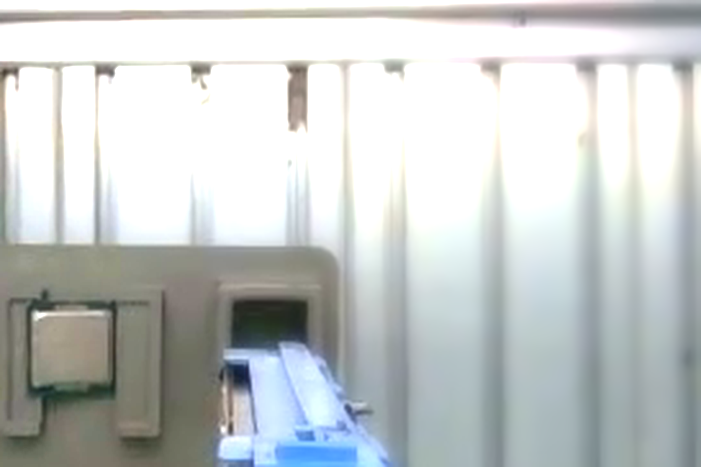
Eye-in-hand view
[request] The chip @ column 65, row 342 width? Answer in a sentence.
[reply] Measured across, the chip @ column 65, row 342 comes to 33 mm.
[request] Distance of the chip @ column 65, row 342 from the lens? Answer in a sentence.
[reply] The chip @ column 65, row 342 lies at roughly 405 mm from the camera.
